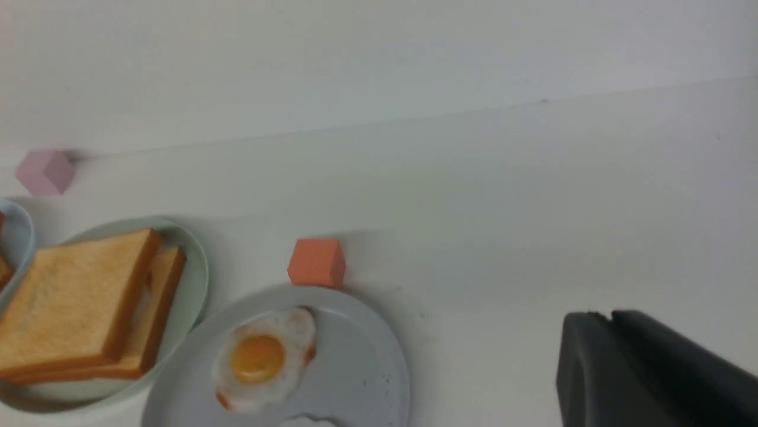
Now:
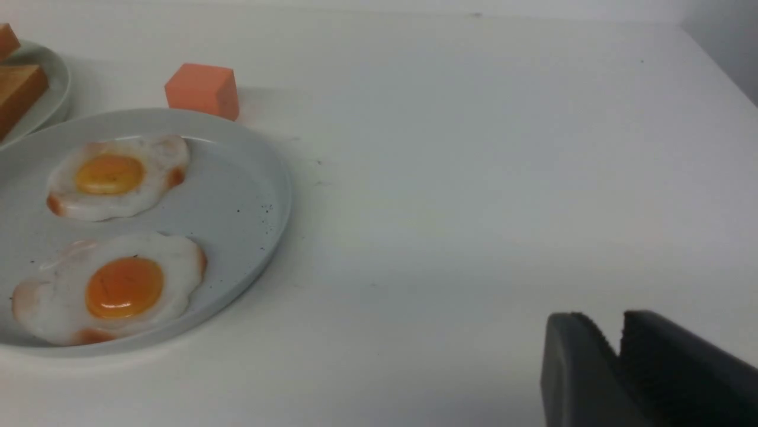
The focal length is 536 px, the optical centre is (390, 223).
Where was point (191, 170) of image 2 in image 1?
[319, 341]
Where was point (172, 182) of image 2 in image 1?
[307, 359]
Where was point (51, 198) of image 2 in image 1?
[219, 394]
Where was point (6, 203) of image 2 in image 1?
[186, 398]
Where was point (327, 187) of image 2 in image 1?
[434, 345]
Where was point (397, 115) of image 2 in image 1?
[483, 246]
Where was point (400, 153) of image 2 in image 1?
[491, 294]
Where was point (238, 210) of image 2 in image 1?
[365, 383]
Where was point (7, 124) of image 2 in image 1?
[166, 311]
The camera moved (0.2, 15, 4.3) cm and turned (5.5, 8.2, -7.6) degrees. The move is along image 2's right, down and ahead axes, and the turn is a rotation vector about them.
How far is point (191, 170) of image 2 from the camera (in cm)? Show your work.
Same point in image 1: (319, 341)
Lens distortion: small
Without the rotation = (319, 341) rotated by (-5.5, -8.2, 7.6) degrees = (216, 385)
Shift in y = 385 − 170 = 215 px
Pixels from centre = 385 − 223 = 162 px
Depth = (focal length × move down − pixels from centre × move ahead) ÷ shift = (536 × 15 − 162 × 4.3) ÷ 215 = (8040 − 696.6) ÷ 215 = 7343.4 ÷ 215 = 34.2 cm
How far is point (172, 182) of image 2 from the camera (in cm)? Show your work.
Same point in image 1: (307, 359)
Lens distortion: small
Without the rotation = (307, 359) rotated by (-5.5, -8.2, 7.6) degrees = (200, 403)
Shift in y = 403 − 182 = 221 px
Pixels from centre = 403 − 223 = 180 px
Depth = (focal length × move down − pixels from centre × move ahead) ÷ shift = (536 × 15 − 180 × 4.3) ÷ 221 = (8040 − 774) ÷ 221 = 7266 ÷ 221 = 32.9 cm
